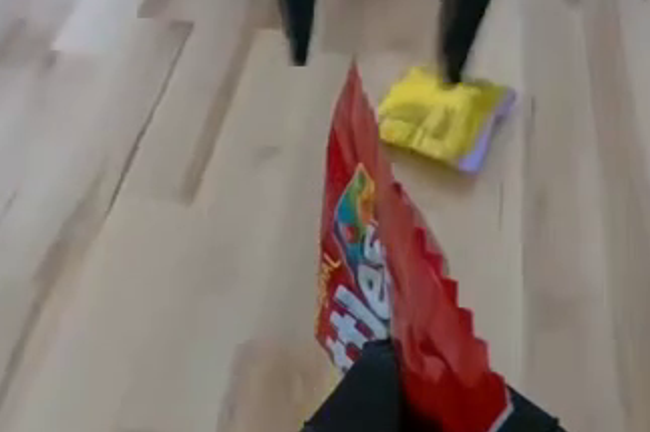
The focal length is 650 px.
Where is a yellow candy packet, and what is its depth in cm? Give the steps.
Location: (437, 117)
Edges: (388, 94), (494, 132)
Span in the image = sqrt((494 - 388)^2 + (132 - 94)^2) = 113 px
Physical span: about 6.7 cm
Depth = focal length * physical span / span in the image = 650 * 6.7 / 113 = 38.5 cm
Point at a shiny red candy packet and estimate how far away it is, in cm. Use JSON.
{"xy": [389, 292], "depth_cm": 10.0}
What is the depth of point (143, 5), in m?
0.456
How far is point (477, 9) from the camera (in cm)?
16.7
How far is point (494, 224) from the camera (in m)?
0.351
